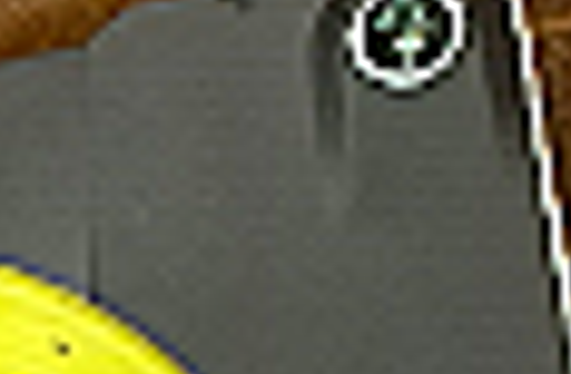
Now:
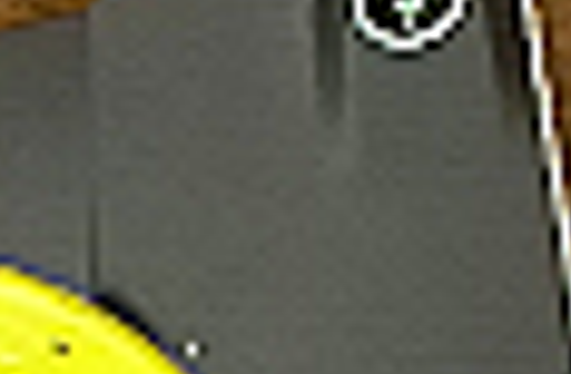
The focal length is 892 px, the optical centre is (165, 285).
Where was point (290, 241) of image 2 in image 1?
[289, 275]
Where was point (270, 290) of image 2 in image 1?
[270, 325]
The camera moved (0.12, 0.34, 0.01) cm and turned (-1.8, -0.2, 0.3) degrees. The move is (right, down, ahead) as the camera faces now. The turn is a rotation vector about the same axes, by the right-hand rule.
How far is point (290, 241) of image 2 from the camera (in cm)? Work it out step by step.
Same point in image 1: (289, 275)
Lens distortion: small
Without the rotation = (289, 275) rotated by (1.8, 0.2, -0.3) degrees = (292, 246)
Disparity in y = 246 - 241 = 5 px, too small to triangulate
Estimated depth ≈ 43.9 cm
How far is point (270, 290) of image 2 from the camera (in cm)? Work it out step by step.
Same point in image 1: (270, 325)
Lens distortion: small
Without the rotation = (270, 325) rotated by (1.8, 0.2, -0.3) degrees = (273, 296)
Disparity in y = 296 - 290 = 6 px, too small to triangulate
Estimated depth ≈ 43.7 cm
